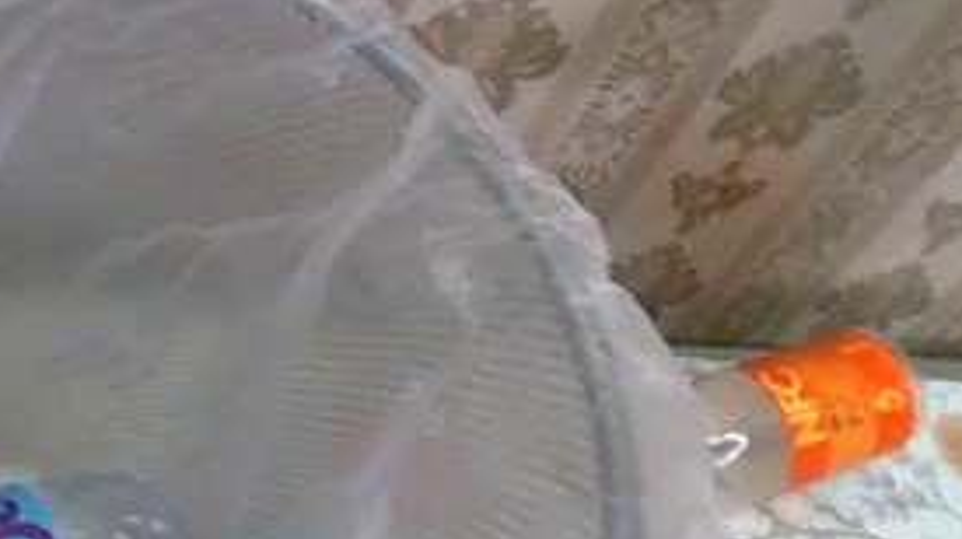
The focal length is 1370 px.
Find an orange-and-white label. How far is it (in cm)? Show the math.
Location: (848, 393)
Opposite edges: (813, 340), (864, 459)
Span in pixels = √((864 − 813)² + (459 − 340)²) = 129 px
True span ≈ 5.5 cm
Distance from the camera = focal length × true span ÷ span in pixels = 1370 × 5.5 ÷ 129 = 58.4 cm
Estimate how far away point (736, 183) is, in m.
0.60
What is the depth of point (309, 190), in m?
0.32
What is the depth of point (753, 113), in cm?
56.8
